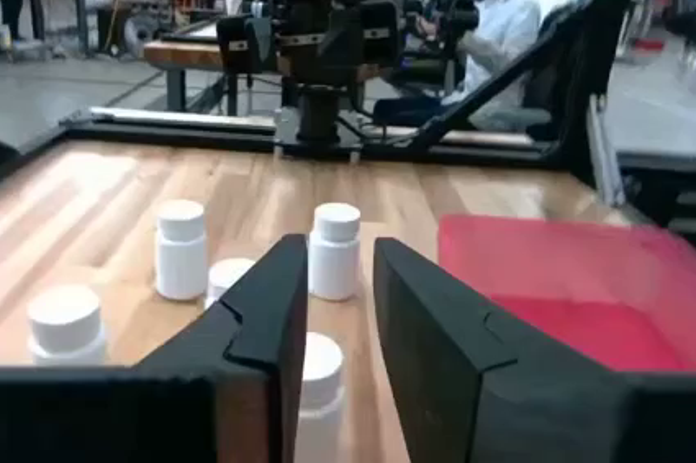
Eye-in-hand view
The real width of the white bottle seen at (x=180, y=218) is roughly 3.8 cm.
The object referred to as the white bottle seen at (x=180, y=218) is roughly 7.7 cm long.
